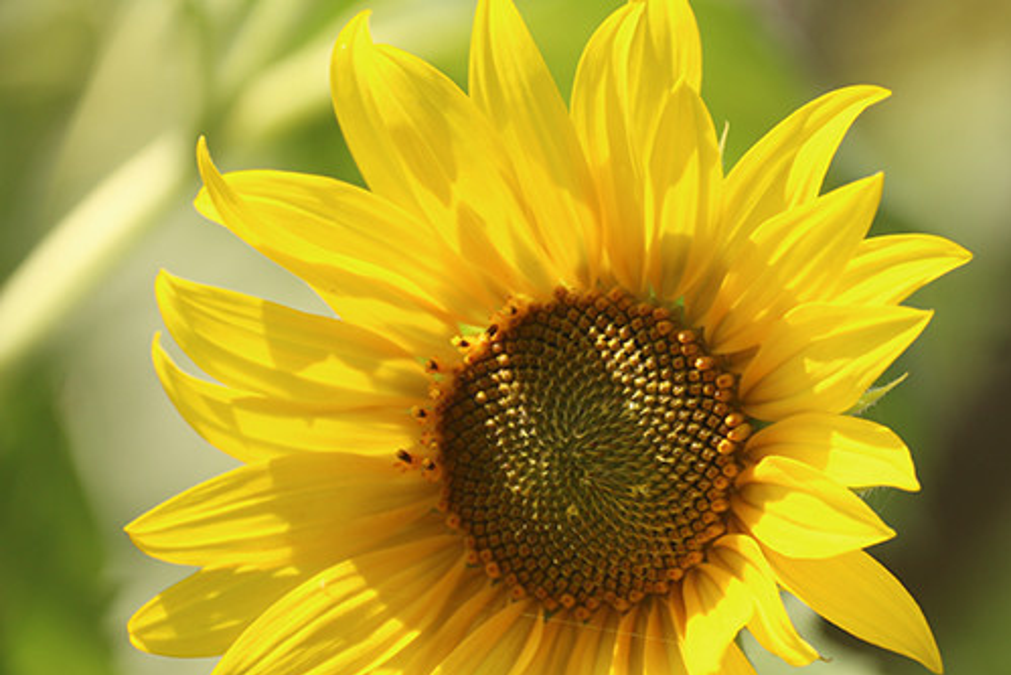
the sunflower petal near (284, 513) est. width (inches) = 0.7
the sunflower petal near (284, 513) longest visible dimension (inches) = 2.0
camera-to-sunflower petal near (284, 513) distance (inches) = 13.5
